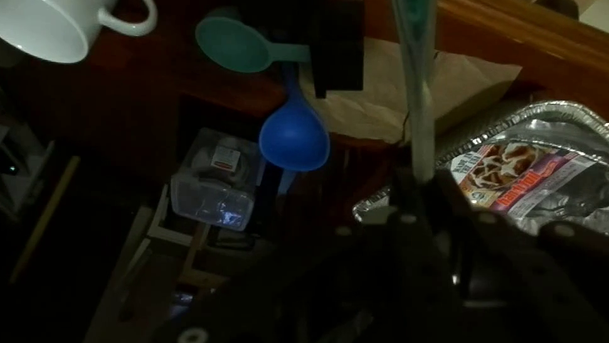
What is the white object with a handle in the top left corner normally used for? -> Holding drinks
Estimate the distance between the camera and the point at (201, 300). -> 0.097 m from the camera.
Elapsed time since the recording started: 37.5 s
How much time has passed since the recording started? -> 37.5 seconds
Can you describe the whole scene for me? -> This is a dim, cluttered view of a wooden surface with a white mug, a teal scoop-like utensil, a blue ladle-like utensil and a piece of brown paper. A foil tray with packaging in it sits on the right, and a clear plastic container is lower down on the left. Dark gripper parts fill much of the bottom of the view.
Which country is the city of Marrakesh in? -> Marrakesh is in Morocco.
